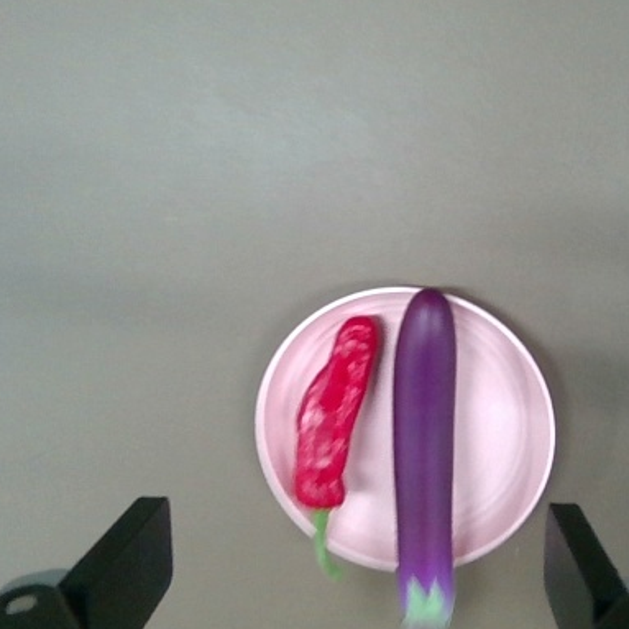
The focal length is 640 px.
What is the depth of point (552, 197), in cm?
40.7
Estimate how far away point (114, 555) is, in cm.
12.2
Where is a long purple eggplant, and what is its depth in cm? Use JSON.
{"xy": [424, 357], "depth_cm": 38.5}
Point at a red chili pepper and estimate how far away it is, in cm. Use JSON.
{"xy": [334, 398], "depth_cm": 41.6}
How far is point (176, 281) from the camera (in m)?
0.448
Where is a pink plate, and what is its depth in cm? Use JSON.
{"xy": [505, 416], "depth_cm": 42.4}
